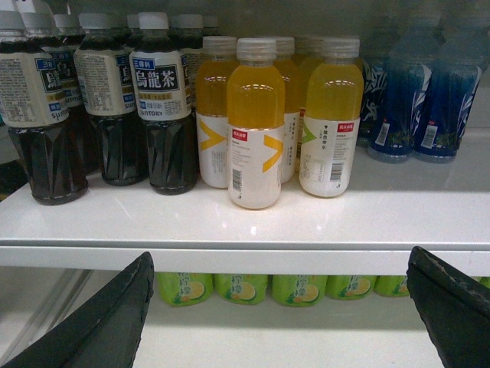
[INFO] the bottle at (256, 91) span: 7.3in
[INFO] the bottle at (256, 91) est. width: 2.3in
